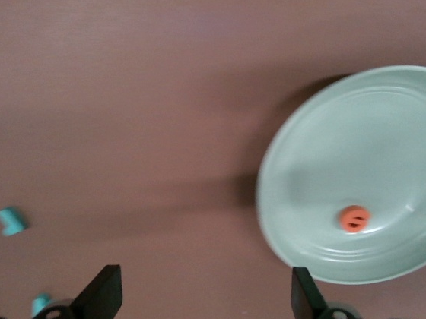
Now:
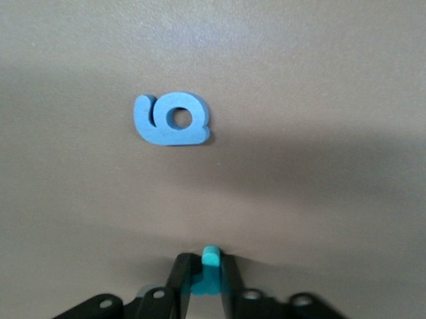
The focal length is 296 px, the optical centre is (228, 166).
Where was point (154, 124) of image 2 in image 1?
out of view
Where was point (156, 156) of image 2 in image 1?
out of view
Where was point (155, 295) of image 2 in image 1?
on the gripper
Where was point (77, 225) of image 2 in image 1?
out of view
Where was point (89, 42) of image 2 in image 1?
out of view
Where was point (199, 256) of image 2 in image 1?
on the gripper
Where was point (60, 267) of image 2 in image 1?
out of view
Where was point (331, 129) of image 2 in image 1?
[17, 125]
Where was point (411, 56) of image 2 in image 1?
[29, 75]
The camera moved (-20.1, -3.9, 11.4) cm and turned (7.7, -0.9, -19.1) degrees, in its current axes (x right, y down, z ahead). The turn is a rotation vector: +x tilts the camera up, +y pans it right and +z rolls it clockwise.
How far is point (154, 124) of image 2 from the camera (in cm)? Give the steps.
Match in image 1: out of view, so can't triangulate
Estimated depth ≈ 13.5 cm
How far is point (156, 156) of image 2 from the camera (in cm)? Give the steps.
Match in image 1: out of view, so can't triangulate
Estimated depth ≈ 14.5 cm
